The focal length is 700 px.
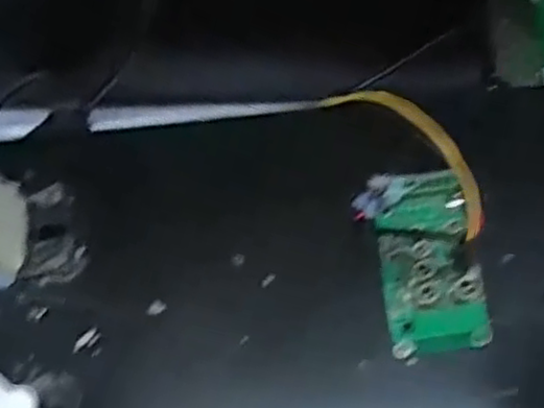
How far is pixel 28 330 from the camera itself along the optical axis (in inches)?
12.35

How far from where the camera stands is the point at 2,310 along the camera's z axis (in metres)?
0.319

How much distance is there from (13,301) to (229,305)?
0.179m

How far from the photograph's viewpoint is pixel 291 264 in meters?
0.480

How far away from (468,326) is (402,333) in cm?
2.8

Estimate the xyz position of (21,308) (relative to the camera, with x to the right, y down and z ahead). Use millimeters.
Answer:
(-102, 45, 319)

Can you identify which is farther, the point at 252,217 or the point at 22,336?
the point at 252,217

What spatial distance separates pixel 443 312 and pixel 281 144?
21.4cm

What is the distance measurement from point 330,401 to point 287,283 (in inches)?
3.36

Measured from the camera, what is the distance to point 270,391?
474mm

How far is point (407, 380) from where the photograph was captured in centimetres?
46.1

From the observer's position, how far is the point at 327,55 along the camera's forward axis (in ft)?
1.340

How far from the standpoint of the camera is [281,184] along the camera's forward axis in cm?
47.6

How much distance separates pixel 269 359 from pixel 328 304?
0.176 feet

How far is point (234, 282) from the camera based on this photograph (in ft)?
1.577

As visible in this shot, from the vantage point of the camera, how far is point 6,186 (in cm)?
33.8

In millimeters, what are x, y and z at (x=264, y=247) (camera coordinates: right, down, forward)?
(-4, 30, 480)

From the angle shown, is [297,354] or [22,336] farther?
[297,354]

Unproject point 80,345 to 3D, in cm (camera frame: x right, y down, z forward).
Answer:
(-7.6, 5.9, 30.6)

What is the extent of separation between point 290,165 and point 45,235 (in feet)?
0.613
